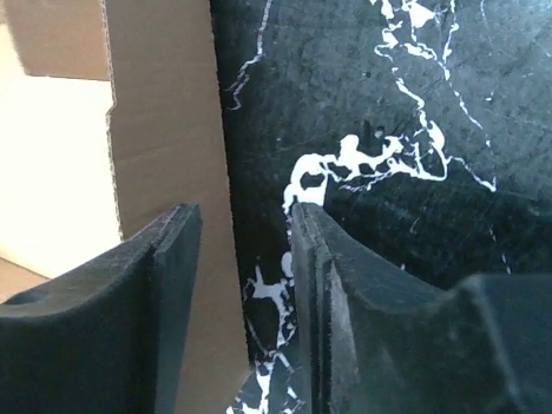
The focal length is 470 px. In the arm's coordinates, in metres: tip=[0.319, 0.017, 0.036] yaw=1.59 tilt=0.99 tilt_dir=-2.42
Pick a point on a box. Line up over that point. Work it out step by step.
Box: at (56, 118)
Spot straight below the gripper: (293, 195)
Gap right in the picture ≈ -0.165 m
Gap up in the picture ≈ 0.017 m
Picture right, in the arm's axes = (cos(yaw), sin(yaw)) = (cos(1.59), sin(1.59)) = (-0.019, 1.000)
Picture up, in the arm's axes = (-sin(yaw), cos(yaw)) = (-1.000, -0.019)
Move = gap right · picture right + gap up · picture up = -0.165 · (-0.019, 1.000) + 0.017 · (-1.000, -0.019) = (-0.014, -0.165) m
New position = tip + move = (0.319, 0.017) + (-0.014, -0.165) = (0.305, -0.148) m
Length of the move = √((-0.014)² + (-0.165)²) = 0.166 m
Already lined up (within 0.02 m)? 0.166 ≥ 0.02, so no
